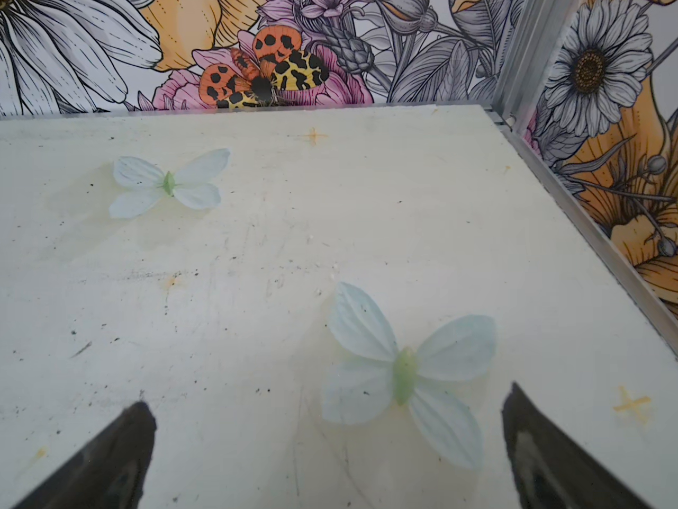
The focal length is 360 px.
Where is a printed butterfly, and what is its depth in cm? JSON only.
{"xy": [280, 68], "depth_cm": 41.6}
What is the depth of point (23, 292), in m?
0.23
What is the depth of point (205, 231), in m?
0.28
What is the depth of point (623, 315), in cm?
23.1
